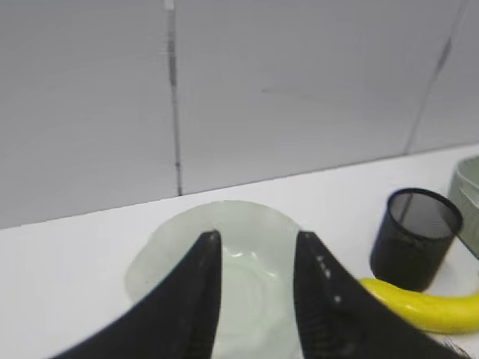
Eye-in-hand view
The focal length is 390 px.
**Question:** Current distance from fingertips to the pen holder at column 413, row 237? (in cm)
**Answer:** 34.8 cm

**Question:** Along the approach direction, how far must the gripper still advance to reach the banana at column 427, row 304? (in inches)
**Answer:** 9.1 in

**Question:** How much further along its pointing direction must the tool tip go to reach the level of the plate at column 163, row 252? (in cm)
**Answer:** 28.7 cm

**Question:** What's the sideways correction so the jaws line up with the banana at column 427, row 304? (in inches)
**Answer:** right: 7.2 in

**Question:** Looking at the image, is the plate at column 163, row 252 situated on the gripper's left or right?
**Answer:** left

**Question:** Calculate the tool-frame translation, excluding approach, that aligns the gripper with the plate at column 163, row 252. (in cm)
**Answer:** left: 10.6 cm; down: 19.6 cm

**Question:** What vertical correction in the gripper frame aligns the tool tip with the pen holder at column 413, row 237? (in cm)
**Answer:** down: 15.6 cm

